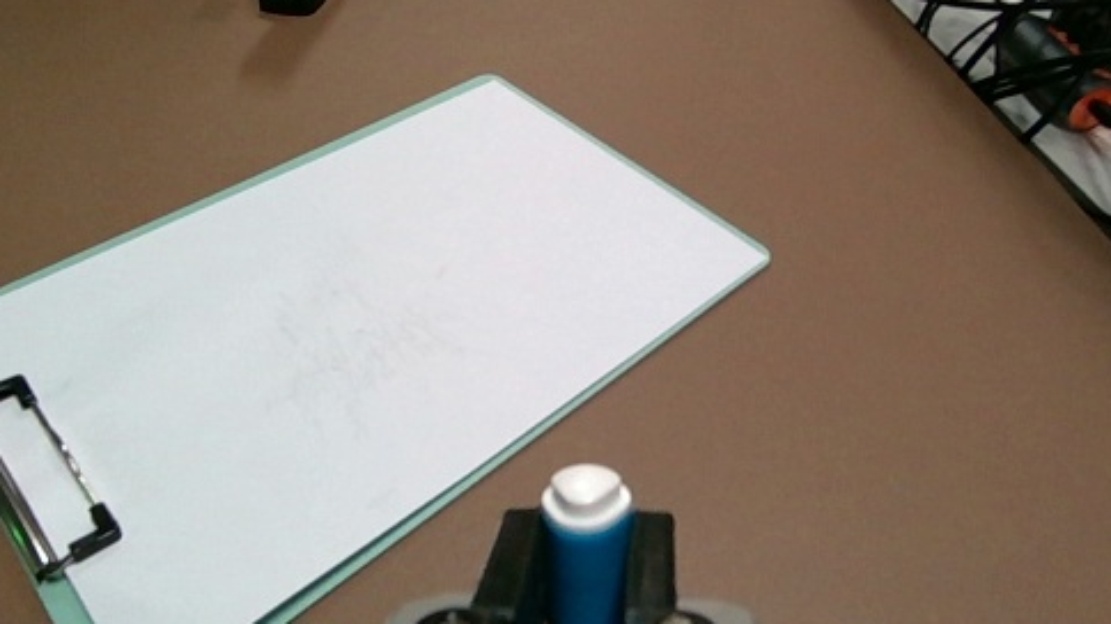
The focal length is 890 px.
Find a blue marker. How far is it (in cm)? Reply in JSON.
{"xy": [586, 501], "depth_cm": 14.8}
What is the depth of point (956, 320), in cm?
40.2
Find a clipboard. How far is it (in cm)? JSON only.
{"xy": [281, 370], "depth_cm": 36.1}
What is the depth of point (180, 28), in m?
0.564
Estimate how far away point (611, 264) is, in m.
0.417
